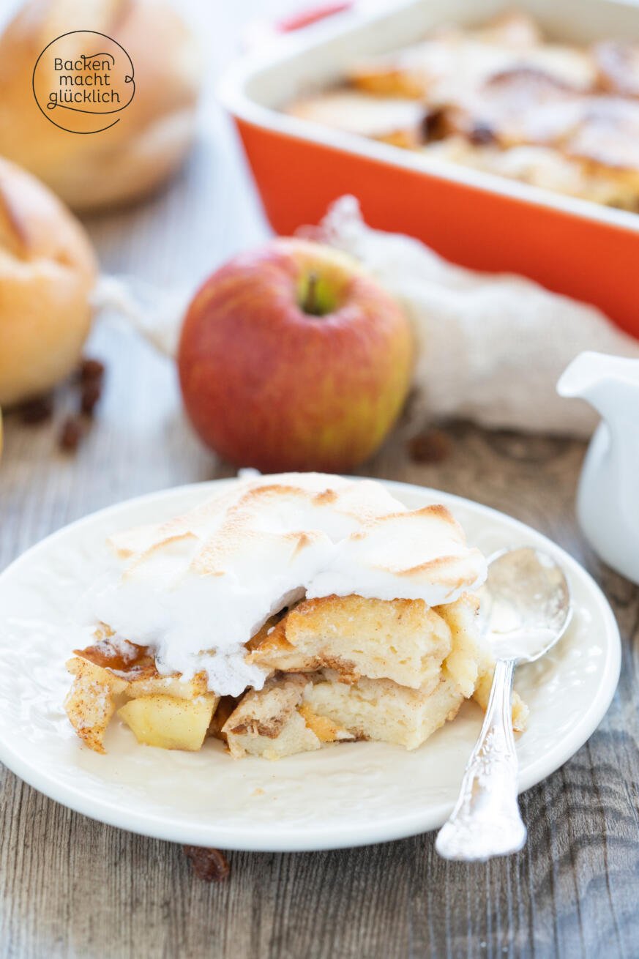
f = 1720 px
Ranking the baked dessert in dish at (284, 624) and the red apple by depth, the farther comes out as the red apple.
The true length of the baked dessert in dish at (284, 624), not its pixel size, is 12.2 centimeters.
In this image, the depth of the ornate spoon handle is roughly 48.5 centimeters.
The direct distance between the ornate spoon handle at (488, 785) and the red apple at (293, 359) works out to 23.1 centimeters.
